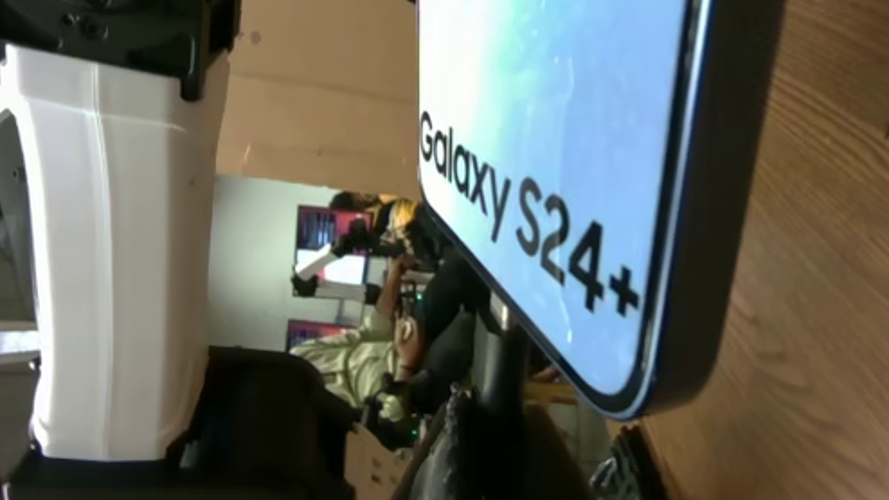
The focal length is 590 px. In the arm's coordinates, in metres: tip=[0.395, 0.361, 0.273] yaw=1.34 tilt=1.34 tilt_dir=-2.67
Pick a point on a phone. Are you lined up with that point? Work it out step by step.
Phone: at (601, 2)
Going straight down, the gripper lands: right of the picture
Offset right in the picture ~ 0.060 m (measured parallel to the ground, though from here the point appears left of the landing spot)
Offset up in the picture ~ 0.032 m
Picture right, in the arm's axes = (cos(yaw), sin(yaw)) = (cos(1.34), sin(1.34)) = (0.229, 0.973)
Picture up, in the arm's axes = (-sin(yaw), cos(yaw)) = (-0.973, 0.229)
Move = offset right * picture right + offset up * picture up = 0.060 * (0.229, 0.973) + 0.032 * (-0.973, 0.229) = (-0.017, 0.066) m
New position = tip + move = (0.395, 0.361) + (-0.017, 0.066) = (0.378, 0.427) m
Length of the move = sqrt((-0.017)**2 + 0.066**2) = 0.068 m
Lined up (within 0.02 m)? 0.068 >= 0.02, so no
